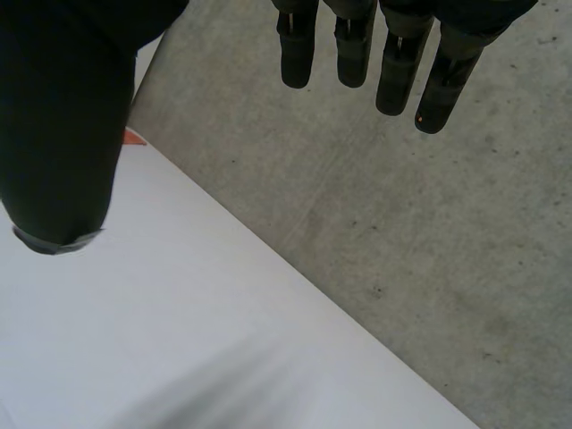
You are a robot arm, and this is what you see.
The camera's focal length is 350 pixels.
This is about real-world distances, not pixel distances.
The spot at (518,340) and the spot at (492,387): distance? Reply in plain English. As the crow flies, the spot at (518,340) to the spot at (492,387) is 9.1 cm.
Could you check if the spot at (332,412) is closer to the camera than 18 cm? no
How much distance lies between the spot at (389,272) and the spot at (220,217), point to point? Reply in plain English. Measured in 3D, the distance from the spot at (389,272) to the spot at (220,217) is 36.0 cm.
